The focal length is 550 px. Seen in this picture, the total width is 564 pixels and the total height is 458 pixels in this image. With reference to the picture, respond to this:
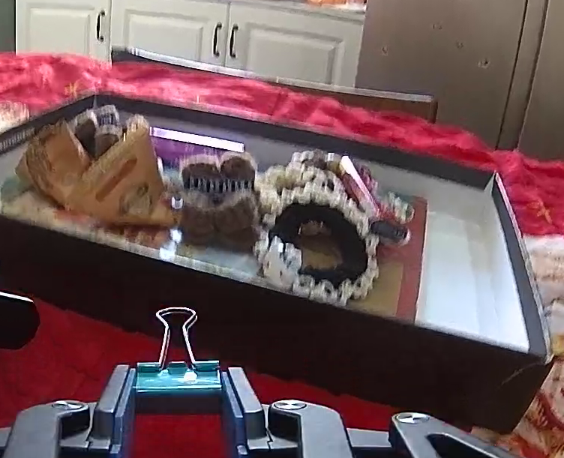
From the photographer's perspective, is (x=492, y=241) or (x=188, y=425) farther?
(x=492, y=241)

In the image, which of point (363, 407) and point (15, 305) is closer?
point (15, 305)

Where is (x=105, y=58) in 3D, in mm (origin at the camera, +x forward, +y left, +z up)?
(1914, 630, 632)

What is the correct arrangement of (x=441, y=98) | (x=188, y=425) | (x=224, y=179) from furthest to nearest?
(x=441, y=98), (x=224, y=179), (x=188, y=425)

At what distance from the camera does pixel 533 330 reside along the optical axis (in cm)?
22.3

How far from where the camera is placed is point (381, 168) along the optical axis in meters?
0.398

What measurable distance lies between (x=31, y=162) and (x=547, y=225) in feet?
1.241

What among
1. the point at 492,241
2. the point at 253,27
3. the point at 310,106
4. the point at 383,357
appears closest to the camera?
the point at 383,357

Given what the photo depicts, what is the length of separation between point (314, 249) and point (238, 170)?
0.062m

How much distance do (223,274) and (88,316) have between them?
0.237 ft

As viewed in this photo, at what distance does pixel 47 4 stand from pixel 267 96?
1.704 metres

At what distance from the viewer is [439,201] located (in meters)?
0.390

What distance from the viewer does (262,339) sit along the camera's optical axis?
0.714 feet

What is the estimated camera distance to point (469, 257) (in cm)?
33.6

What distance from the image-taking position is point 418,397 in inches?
8.30

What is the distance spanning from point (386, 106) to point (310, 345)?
52.4 cm

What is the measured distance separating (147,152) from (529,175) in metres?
0.390

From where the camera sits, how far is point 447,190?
39.0 centimetres

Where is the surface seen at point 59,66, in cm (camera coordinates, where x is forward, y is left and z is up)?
(61.7, 26.2, 20.0)

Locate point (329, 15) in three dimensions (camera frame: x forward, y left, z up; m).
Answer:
(1.678, -0.168, 0.670)

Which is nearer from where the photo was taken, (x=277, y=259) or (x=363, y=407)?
(x=363, y=407)

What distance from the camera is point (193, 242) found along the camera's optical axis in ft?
0.980

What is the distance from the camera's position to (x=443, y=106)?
1.358 meters
